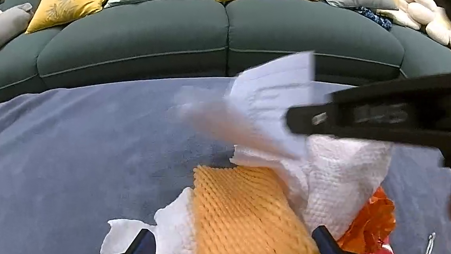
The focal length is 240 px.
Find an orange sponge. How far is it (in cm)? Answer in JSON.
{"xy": [254, 248], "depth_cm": 11.1}
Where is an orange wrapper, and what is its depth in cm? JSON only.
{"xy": [374, 221], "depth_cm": 14.8}
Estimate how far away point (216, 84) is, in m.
0.325
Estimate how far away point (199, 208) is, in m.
0.146
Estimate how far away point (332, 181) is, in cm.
15.8
